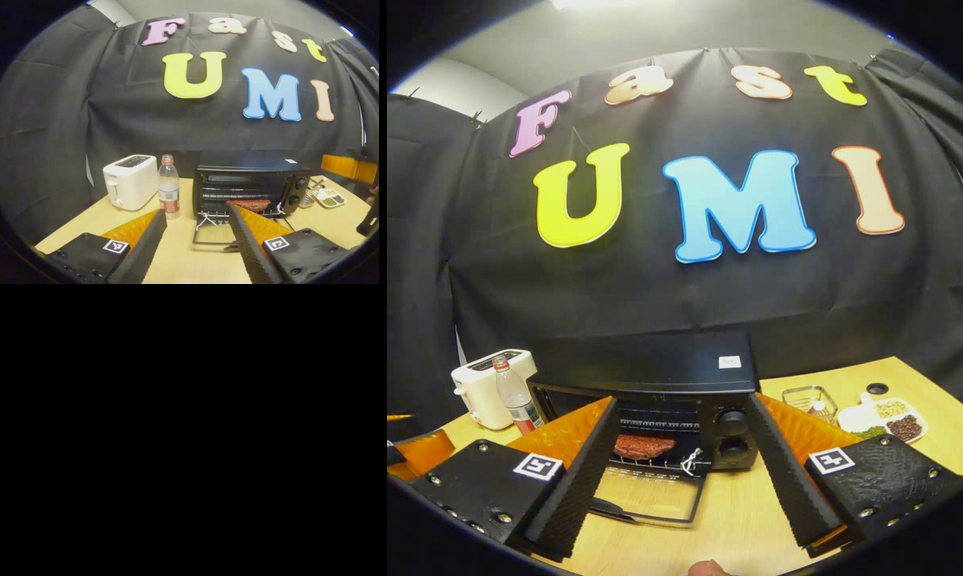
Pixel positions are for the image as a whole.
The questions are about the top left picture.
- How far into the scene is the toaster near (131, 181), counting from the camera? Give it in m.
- 0.406 metres
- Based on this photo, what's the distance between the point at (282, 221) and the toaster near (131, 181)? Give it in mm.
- 518 millimetres
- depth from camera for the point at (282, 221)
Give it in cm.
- 31.5 centimetres
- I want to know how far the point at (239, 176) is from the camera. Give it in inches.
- 13.0 inches
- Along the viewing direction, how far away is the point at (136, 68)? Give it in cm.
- 72.0 centimetres
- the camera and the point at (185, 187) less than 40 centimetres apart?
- No
